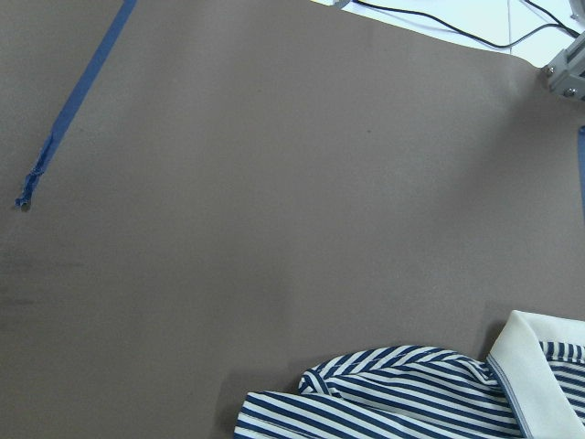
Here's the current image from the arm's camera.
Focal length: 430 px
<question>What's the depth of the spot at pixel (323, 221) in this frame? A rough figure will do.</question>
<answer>The spot at pixel (323, 221) sits about 29 centimeters away.</answer>
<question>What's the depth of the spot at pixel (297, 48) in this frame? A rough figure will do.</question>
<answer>The spot at pixel (297, 48) sits about 36 centimeters away.</answer>
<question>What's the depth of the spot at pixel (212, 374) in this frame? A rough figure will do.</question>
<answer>The spot at pixel (212, 374) sits about 24 centimeters away.</answer>
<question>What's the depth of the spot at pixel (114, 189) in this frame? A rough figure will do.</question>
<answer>The spot at pixel (114, 189) sits about 28 centimeters away.</answer>
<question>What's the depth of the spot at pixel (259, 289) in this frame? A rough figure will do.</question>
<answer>The spot at pixel (259, 289) sits about 27 centimeters away.</answer>
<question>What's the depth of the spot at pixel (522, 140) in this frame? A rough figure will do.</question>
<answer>The spot at pixel (522, 140) sits about 36 centimeters away.</answer>
